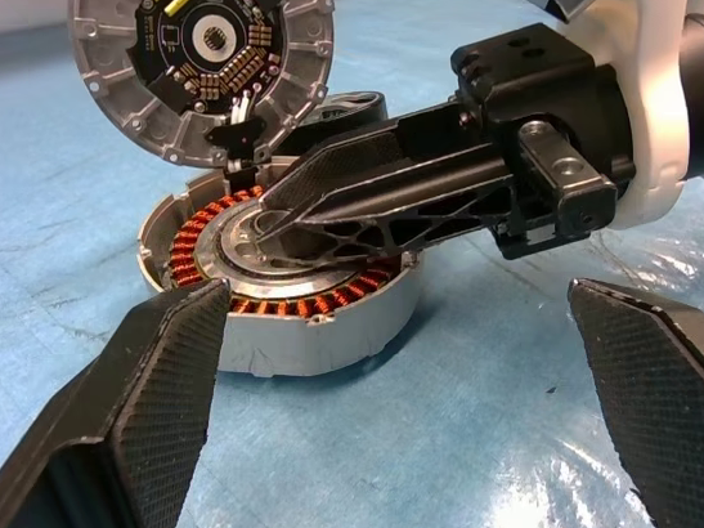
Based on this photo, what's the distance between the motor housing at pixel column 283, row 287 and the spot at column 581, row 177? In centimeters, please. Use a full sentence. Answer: As the crow flies, the motor housing at pixel column 283, row 287 to the spot at column 581, row 177 is 8.6 centimeters.
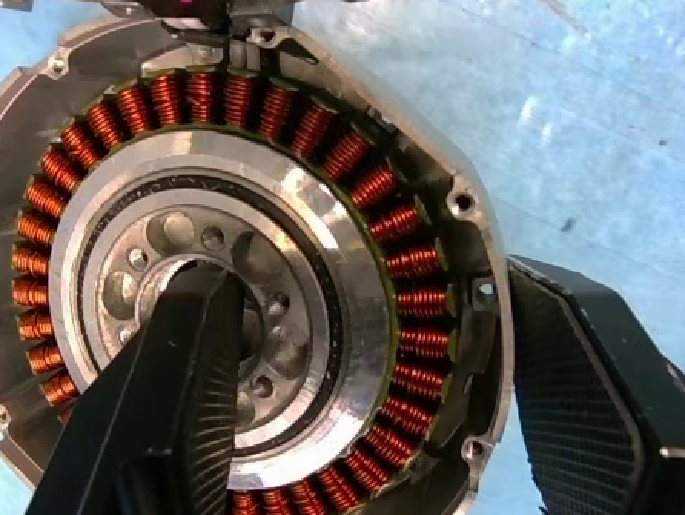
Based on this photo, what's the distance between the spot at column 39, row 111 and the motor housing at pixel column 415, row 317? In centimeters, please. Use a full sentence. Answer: As the crow flies, the spot at column 39, row 111 to the motor housing at pixel column 415, row 317 is 7.5 centimeters.
